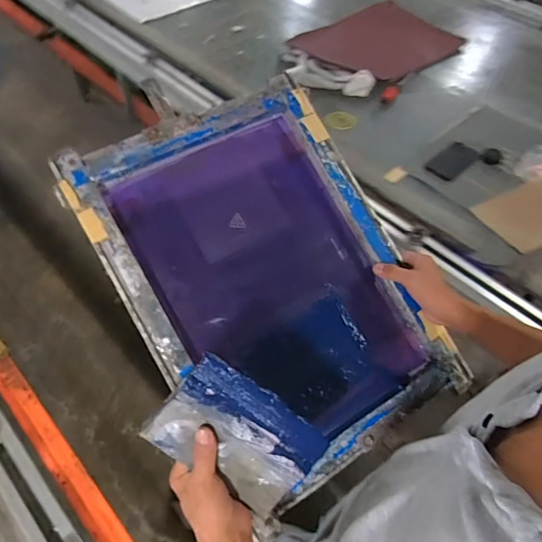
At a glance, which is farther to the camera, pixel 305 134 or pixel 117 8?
pixel 117 8

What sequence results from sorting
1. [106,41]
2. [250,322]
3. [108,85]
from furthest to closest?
1. [108,85]
2. [106,41]
3. [250,322]

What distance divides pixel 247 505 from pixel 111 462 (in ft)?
3.45

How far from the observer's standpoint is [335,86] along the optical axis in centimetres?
127.1

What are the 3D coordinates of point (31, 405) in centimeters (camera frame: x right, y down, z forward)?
(-55.2, 31.0, 98.8)

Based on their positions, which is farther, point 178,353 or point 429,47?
point 429,47

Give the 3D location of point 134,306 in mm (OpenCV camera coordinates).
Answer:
(-180, 46, 568)

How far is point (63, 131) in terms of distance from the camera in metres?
2.24

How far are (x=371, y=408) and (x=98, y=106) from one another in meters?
2.37

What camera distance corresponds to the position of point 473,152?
111.6 cm

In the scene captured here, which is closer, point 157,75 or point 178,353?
point 178,353

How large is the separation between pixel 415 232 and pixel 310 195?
0.35 meters

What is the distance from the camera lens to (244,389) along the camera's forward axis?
0.46 meters

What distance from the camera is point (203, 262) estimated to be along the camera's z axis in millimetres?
627

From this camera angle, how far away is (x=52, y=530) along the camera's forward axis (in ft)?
1.96

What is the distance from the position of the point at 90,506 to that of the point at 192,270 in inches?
23.77

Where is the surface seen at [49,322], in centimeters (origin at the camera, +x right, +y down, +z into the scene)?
(-83.8, 19.6, 163.0)

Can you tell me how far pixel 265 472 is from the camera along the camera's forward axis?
1.563 ft

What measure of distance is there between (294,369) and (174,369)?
0.561ft

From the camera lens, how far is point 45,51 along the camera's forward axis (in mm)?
2332

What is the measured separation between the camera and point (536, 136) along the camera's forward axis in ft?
3.76

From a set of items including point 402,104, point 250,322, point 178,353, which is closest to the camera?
point 178,353

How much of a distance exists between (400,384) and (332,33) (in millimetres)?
1296
